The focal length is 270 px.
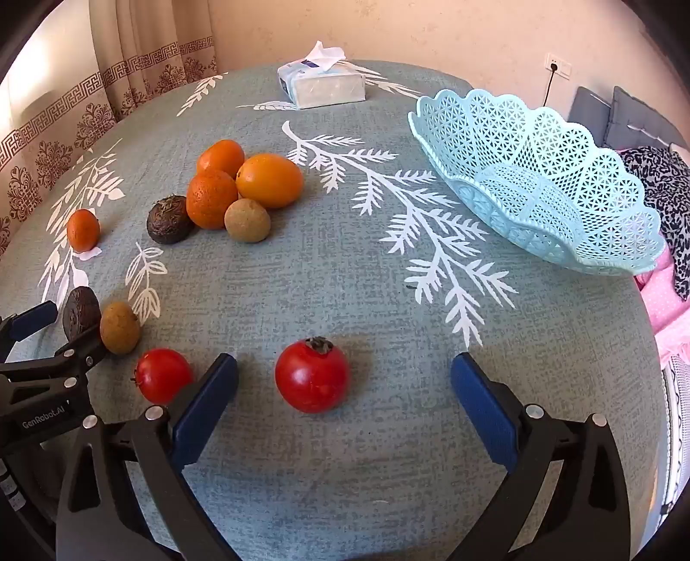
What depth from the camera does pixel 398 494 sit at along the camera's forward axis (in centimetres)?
7.7

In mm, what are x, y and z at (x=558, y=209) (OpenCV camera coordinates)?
(178, -60, 158)

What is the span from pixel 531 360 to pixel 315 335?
11.0 centimetres

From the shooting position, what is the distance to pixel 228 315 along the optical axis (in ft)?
0.411

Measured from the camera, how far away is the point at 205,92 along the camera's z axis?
34.7cm

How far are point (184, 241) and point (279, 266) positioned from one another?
0.252ft

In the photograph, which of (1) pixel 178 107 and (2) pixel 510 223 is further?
(1) pixel 178 107

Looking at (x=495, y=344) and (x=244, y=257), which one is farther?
(x=244, y=257)

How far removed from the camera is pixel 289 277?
0.451 ft

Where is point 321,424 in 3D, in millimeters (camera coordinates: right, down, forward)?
(-8, 56, 96)

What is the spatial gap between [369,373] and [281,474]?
5.7 cm

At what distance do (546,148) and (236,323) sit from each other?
302 mm

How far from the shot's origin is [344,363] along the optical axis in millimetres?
96

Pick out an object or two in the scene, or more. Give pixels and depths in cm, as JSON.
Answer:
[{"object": "tomatoes", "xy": [312, 374], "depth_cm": 8.8}, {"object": "blue lattice basket", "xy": [539, 172], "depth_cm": 18.5}]

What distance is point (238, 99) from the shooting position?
1.044 ft

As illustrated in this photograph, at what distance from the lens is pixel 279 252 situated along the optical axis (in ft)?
0.484

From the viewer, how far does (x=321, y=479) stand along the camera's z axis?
3.20 inches

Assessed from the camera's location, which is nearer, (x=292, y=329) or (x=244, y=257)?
(x=292, y=329)
